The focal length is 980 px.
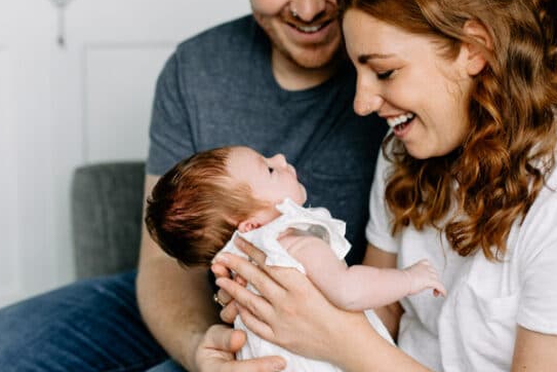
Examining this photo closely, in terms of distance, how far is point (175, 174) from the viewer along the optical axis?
143 cm

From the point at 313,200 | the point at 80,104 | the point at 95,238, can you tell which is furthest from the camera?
the point at 80,104

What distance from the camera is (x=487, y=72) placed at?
124 centimetres

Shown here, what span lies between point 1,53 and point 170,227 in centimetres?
162

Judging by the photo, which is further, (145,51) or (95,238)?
(145,51)

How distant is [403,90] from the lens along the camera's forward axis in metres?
1.26

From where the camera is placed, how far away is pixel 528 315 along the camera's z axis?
1141mm

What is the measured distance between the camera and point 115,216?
2.16 m

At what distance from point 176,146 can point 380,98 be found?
57 centimetres

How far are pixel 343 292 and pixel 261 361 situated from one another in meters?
0.15

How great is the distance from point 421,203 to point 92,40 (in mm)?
1771

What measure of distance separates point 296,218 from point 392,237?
223 millimetres

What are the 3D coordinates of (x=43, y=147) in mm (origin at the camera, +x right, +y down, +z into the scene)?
(-692, -115, 2941)

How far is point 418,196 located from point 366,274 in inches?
7.1

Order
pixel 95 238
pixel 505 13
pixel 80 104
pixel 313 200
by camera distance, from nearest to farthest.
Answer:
1. pixel 505 13
2. pixel 313 200
3. pixel 95 238
4. pixel 80 104

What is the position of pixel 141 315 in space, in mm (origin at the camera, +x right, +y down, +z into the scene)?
(-254, 240, 1846)

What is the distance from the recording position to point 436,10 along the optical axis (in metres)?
1.20

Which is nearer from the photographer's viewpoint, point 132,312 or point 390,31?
point 390,31

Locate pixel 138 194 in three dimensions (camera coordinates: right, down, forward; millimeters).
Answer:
(-307, 19, 2189)

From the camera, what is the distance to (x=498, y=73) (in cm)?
122

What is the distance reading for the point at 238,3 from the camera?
3123 millimetres

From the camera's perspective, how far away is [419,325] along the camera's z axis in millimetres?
1418

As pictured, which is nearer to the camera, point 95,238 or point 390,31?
point 390,31
